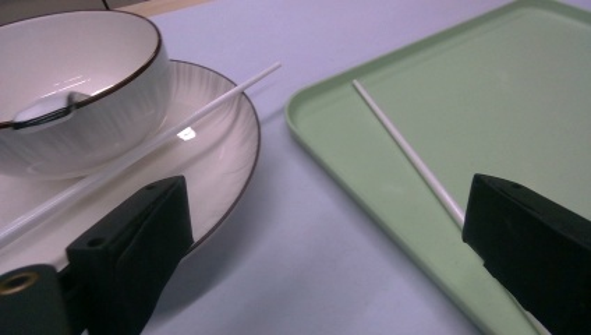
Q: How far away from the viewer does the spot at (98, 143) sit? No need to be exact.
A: Close to 14 cm.
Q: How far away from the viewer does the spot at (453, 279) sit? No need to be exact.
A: Close to 15 cm.
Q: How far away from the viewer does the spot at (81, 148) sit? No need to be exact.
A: Close to 14 cm.
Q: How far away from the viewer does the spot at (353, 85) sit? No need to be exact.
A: Close to 25 cm.
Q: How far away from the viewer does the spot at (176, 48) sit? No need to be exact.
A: Close to 29 cm.
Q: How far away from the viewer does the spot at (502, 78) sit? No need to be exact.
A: Close to 27 cm.
